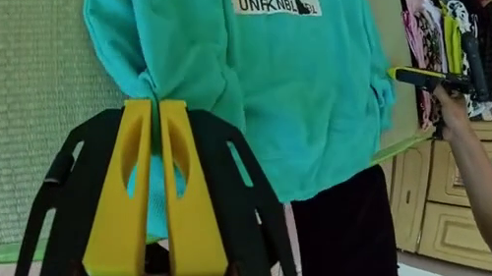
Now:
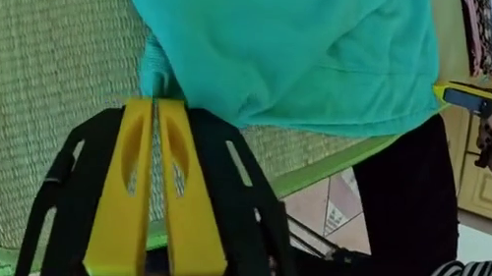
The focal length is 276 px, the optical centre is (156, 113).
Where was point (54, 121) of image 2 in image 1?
[1, 148]
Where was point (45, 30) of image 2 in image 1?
[2, 80]
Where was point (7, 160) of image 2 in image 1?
out of view
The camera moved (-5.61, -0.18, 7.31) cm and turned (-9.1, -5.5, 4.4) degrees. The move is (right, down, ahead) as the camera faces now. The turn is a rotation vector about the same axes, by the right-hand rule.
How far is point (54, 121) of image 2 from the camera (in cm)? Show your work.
In image 1: (1, 148)
Lens distortion: too large to triangulate
Depth by eye ≈ 21.1 cm
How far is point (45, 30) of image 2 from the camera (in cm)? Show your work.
In image 1: (2, 80)
Lens distortion: too large to triangulate
Depth by eye ≈ 20.2 cm
